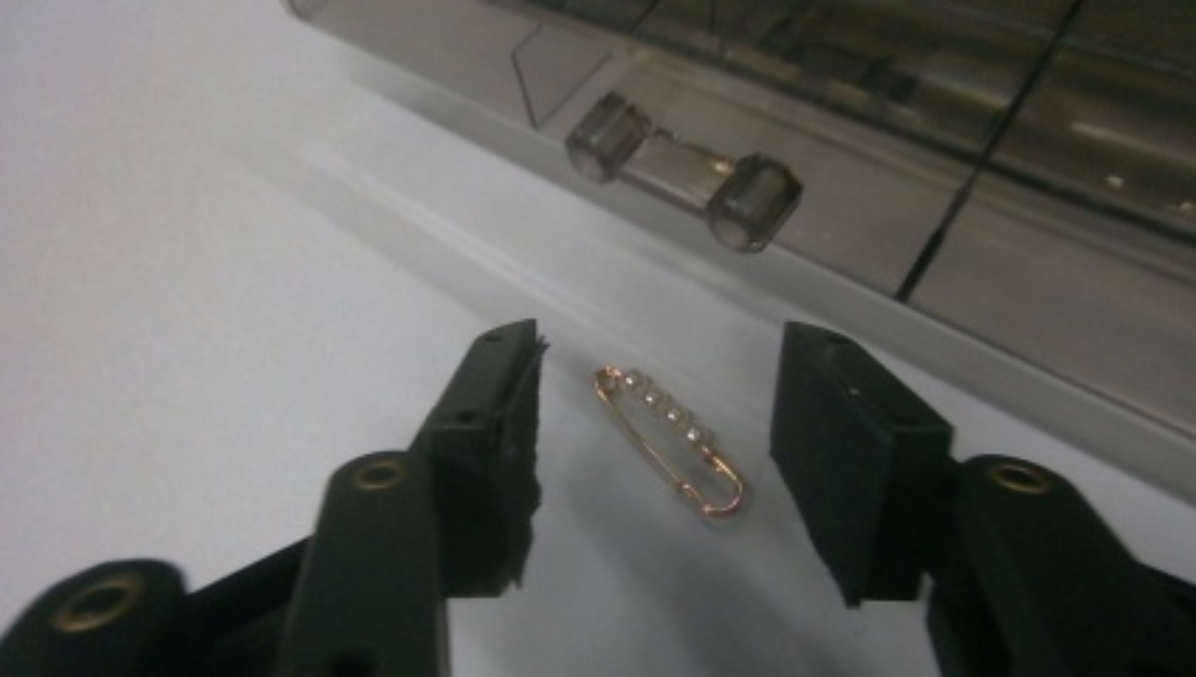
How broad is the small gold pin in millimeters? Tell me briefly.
Around 12 mm, I'd say.

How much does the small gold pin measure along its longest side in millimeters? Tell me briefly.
Best guess, 39 mm.

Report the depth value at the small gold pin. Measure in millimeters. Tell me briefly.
121 mm or so.

